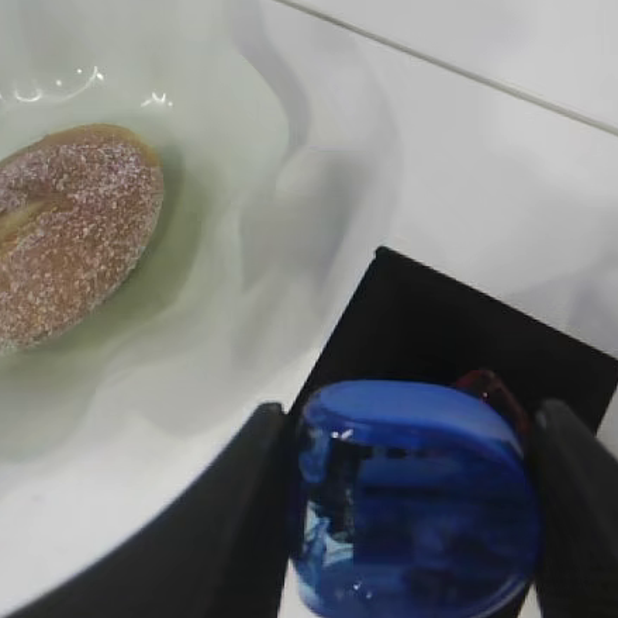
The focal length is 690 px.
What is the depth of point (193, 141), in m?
0.32
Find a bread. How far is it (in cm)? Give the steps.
Location: (59, 221)
Edges: (61, 131), (61, 331)
Span in the image = 331 - 131 = 200 px
True span ≈ 7.6 cm
Depth = focal length * true span / span in the image = 690 * 7.6 / 200 = 26.2 cm
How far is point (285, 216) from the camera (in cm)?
31.0
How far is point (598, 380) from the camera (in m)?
0.17
